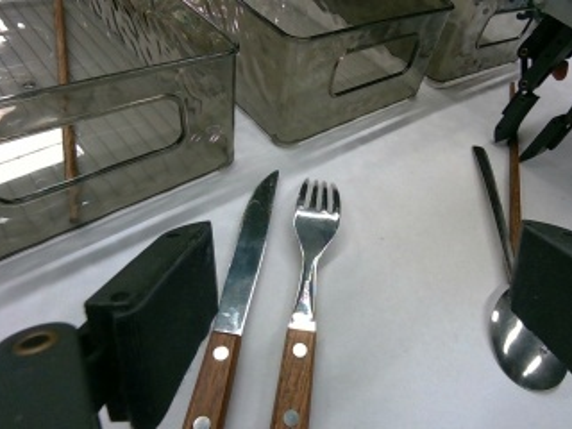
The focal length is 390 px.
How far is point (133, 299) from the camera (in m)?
0.07
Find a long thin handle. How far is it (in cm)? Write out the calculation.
Location: (211, 394)
Endpoints: (198, 378), (231, 387)
Span in pixels = √((231 - 198)² + (387 - 378)²) = 34 px
Actual span ≈ 1.3 cm
Distance = focal length × actual span / span in pixels = 390 × 1.3 / 34 = 14.9 cm
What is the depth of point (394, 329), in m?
0.19
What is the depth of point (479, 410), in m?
0.17
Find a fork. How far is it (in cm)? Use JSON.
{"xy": [317, 210], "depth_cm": 21.7}
